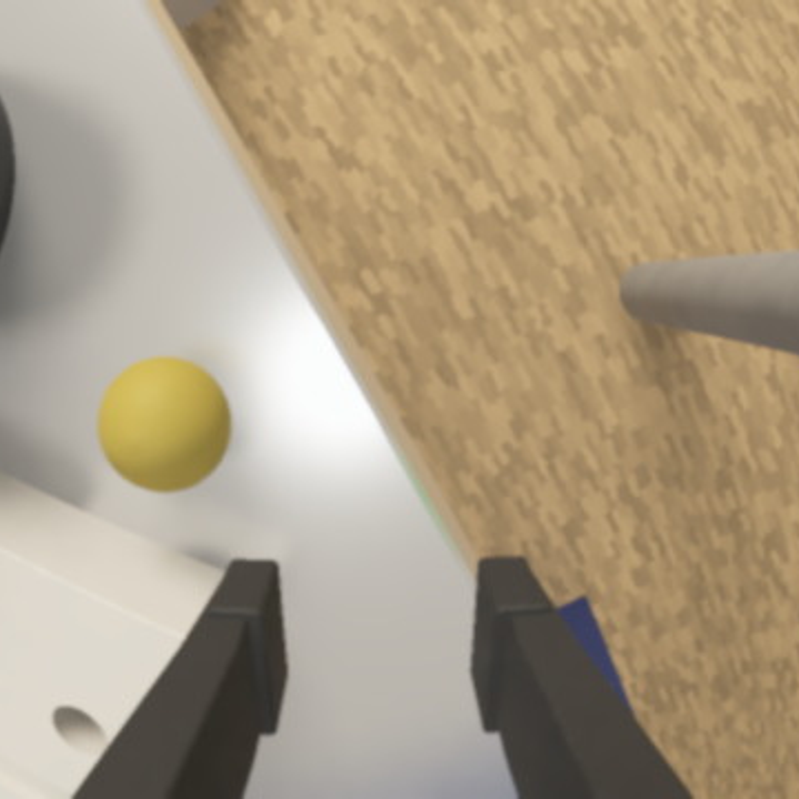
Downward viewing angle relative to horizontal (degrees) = 79
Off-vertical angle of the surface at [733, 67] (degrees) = 90
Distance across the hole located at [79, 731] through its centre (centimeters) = 2.3
